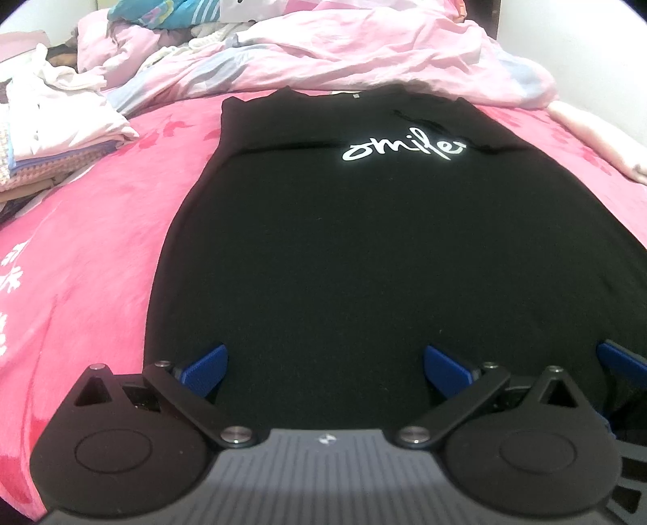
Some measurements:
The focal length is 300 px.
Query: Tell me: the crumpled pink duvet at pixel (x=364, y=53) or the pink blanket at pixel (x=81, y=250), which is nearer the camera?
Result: The pink blanket
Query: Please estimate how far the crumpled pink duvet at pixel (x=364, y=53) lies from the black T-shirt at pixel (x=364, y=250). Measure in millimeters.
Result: Around 532 millimeters
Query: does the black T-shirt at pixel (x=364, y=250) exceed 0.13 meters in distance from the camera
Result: Yes
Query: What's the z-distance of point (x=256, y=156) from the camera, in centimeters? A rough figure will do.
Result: Around 29 centimeters
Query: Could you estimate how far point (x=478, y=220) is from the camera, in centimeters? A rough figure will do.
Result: Around 22 centimeters
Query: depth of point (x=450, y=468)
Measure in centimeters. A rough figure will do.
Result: Around 5 centimeters
